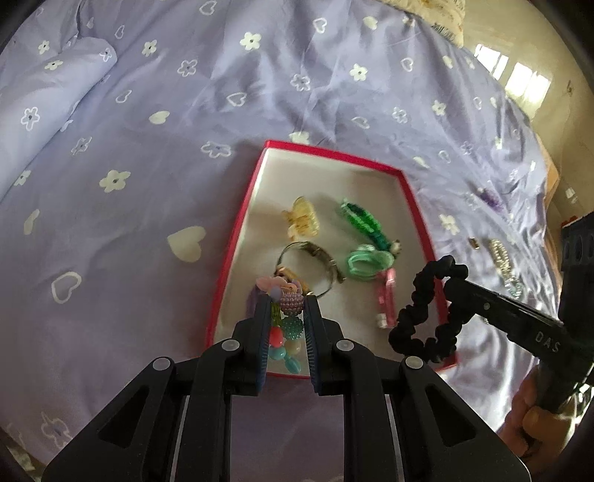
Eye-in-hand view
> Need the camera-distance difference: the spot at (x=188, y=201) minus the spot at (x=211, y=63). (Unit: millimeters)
-104 mm.
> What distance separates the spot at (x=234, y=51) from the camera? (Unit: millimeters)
323 mm.
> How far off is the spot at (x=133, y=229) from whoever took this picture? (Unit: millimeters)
191 mm.
